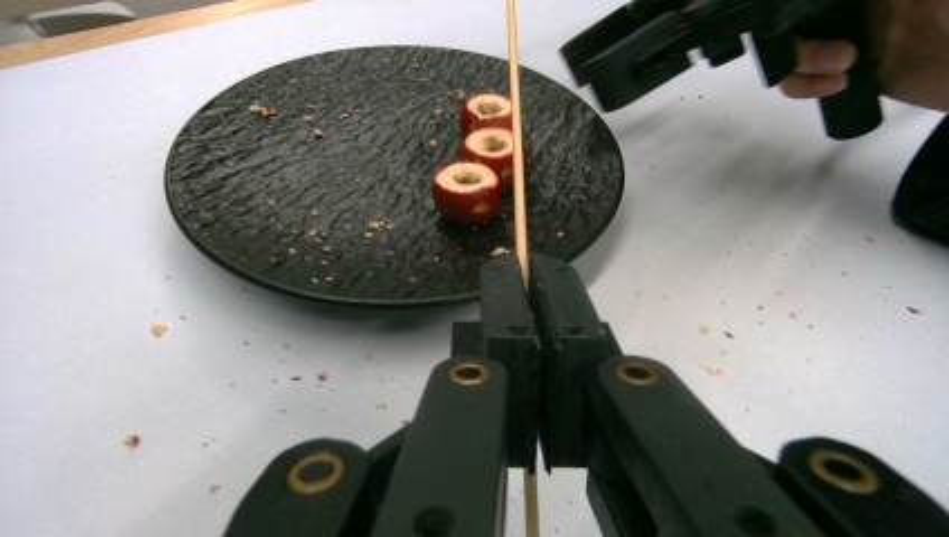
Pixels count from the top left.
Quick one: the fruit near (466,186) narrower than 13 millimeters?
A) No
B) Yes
A
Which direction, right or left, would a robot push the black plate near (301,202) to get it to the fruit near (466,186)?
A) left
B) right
B
